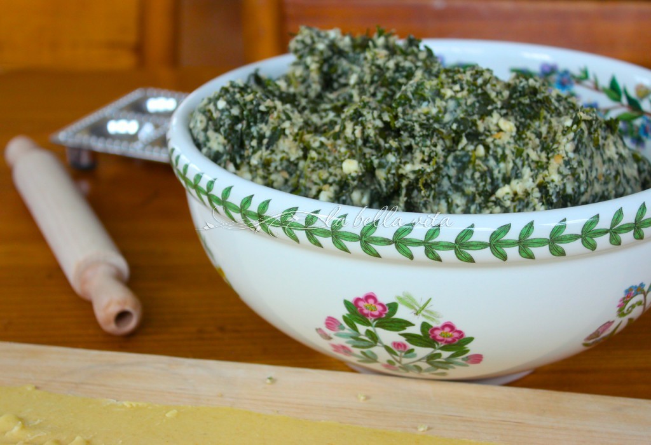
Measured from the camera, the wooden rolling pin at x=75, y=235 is 608 mm away.
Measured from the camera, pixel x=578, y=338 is 479 mm away.
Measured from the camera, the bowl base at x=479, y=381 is 533 mm away.
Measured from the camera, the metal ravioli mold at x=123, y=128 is 768 mm away.
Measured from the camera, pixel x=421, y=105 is 493 mm away.
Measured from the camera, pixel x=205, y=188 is 473 mm away.
